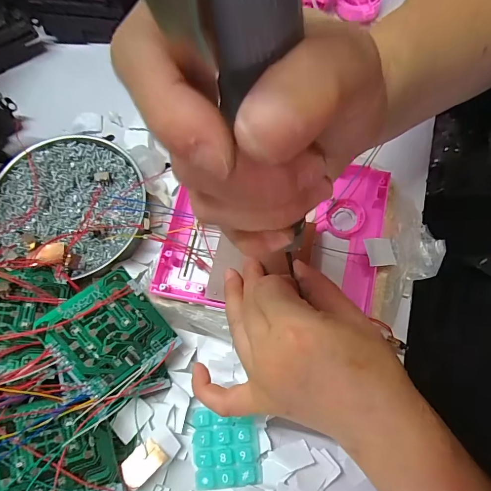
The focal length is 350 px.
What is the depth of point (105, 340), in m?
0.249
